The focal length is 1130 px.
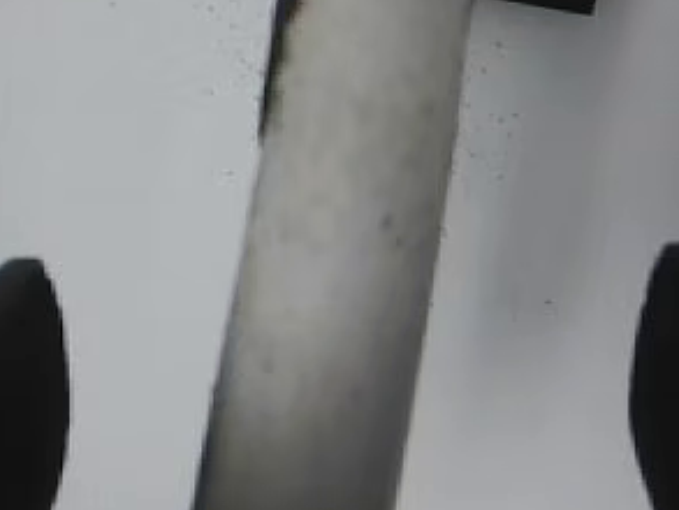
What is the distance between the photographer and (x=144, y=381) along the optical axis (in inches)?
10.89

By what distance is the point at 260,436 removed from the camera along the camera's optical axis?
0.102 metres

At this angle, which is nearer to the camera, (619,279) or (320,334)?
(320,334)

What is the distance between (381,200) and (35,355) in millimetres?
39

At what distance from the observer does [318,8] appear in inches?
3.77

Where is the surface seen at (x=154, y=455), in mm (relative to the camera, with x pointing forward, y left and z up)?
(285, 45, -48)

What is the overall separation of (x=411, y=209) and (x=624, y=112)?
0.152m

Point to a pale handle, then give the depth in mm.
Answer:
(360, 200), 96 mm

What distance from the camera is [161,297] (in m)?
0.267

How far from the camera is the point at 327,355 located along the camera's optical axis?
3.90 inches

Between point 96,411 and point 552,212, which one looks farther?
point 96,411

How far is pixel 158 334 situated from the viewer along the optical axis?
10.67 inches

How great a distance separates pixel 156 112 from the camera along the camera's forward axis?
9.76 inches

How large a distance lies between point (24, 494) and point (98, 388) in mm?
169

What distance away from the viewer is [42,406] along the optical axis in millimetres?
115

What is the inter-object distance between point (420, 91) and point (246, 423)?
0.108 ft

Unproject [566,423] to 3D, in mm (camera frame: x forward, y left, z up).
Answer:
(271, -53, -39)

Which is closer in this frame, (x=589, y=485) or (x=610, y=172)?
(x=610, y=172)
